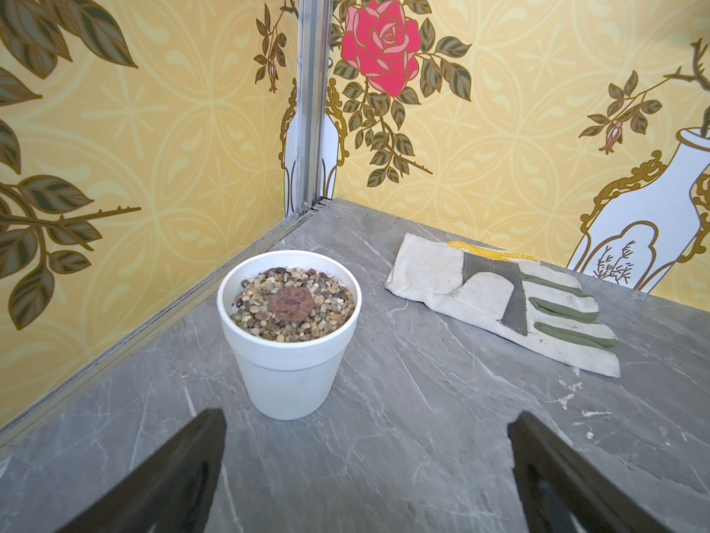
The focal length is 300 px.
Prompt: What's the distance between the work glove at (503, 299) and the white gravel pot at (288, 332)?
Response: 271 mm

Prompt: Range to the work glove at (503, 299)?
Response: 349 mm

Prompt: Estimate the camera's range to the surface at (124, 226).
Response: 281 mm

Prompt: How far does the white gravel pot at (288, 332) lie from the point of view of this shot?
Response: 189 mm

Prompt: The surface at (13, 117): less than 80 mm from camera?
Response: No

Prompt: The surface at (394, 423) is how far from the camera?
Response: 232 mm

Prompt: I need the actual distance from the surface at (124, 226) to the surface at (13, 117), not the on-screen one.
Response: 103 mm

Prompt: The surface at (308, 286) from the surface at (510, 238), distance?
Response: 418 mm

